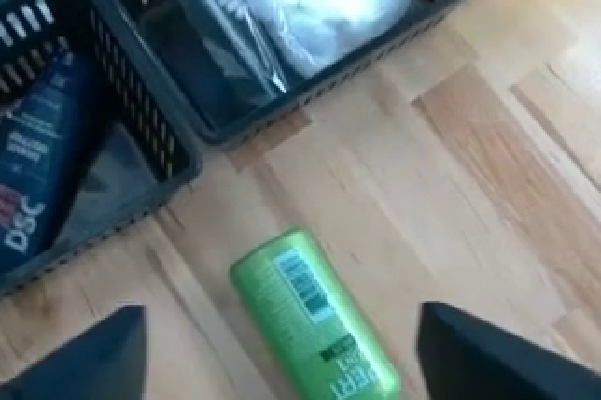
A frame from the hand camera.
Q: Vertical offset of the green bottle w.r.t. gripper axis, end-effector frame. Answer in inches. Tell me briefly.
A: Estimate: 2.8 inches down.
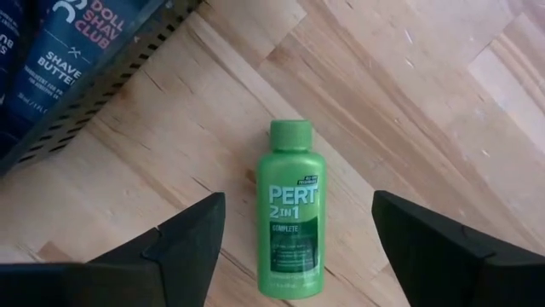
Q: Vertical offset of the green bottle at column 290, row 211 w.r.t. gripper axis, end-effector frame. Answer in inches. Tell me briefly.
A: Estimate: 0.9 inches down.
